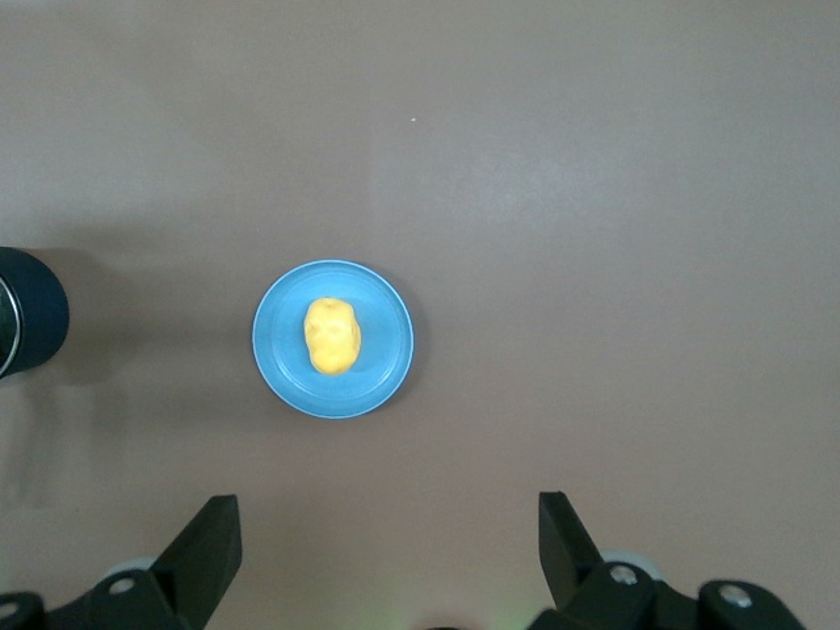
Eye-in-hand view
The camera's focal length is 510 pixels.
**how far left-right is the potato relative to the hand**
Left: 8.7 cm

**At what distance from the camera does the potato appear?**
~57.9 cm

